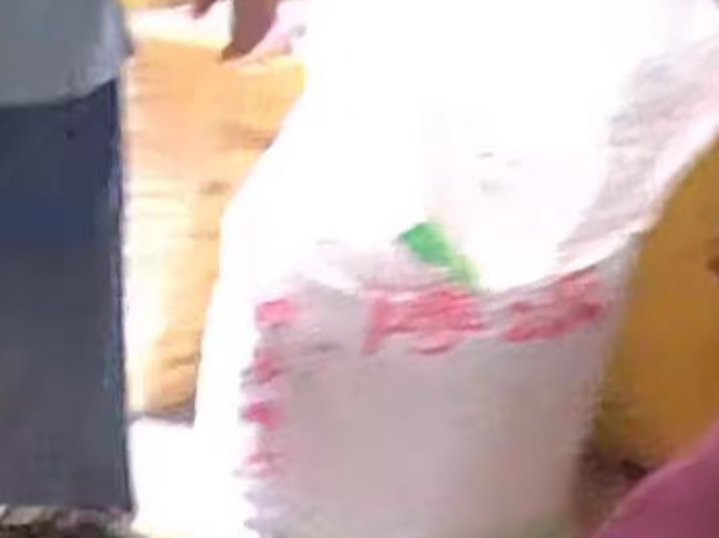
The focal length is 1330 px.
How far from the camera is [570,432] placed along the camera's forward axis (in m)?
1.73

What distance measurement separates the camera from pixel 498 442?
169.2 centimetres

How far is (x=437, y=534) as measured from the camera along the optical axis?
5.781 feet

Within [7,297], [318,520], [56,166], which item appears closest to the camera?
[56,166]

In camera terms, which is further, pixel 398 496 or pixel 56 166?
pixel 398 496

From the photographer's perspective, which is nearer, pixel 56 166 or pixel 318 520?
pixel 56 166

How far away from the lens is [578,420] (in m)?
1.72

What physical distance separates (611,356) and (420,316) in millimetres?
316

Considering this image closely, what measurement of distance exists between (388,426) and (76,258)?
421 millimetres

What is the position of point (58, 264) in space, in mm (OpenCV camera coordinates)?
(-321, -5, 1457)

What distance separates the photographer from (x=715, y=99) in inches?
52.82

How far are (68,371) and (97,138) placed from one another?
16.32 inches

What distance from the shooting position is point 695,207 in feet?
5.17

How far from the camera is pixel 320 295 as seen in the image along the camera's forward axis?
143.8cm

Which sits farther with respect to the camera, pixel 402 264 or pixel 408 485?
pixel 408 485

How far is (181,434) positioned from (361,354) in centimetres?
66.9

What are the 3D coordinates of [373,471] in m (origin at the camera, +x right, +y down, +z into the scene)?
(0.019, 0.248, 1.641)

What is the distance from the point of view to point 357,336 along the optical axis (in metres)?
1.47

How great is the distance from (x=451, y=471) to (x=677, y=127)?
587 millimetres

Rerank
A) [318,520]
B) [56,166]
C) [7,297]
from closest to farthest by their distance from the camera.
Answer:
[56,166] < [7,297] < [318,520]

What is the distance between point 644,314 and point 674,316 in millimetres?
50

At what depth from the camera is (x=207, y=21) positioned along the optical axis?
175.9 cm

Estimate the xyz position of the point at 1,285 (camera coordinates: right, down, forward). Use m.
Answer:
(-0.379, 0.017, 1.450)
